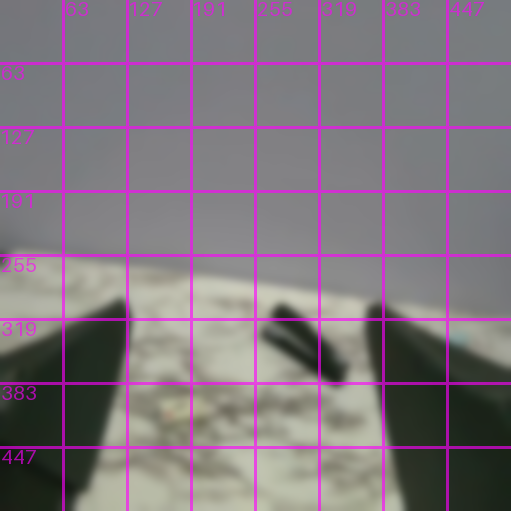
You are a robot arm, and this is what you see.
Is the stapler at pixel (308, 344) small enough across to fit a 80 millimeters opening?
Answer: Yes.
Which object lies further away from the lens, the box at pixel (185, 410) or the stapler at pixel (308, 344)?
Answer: The stapler is the more distant one.
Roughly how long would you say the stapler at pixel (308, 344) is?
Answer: I make the stapler at pixel (308, 344) about 139 millimeters.
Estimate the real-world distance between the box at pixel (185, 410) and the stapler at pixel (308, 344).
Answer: 215 millimeters
